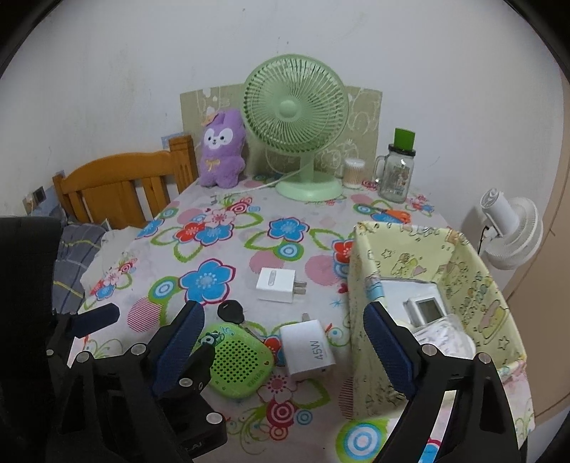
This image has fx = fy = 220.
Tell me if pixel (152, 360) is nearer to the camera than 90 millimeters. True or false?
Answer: true
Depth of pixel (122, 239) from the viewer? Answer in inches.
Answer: approximately 19.3 inches
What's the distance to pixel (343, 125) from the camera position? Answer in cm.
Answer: approximately 36.1 centimeters
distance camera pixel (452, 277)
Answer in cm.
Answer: approximately 22.5 centimeters
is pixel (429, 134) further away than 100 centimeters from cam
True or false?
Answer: false
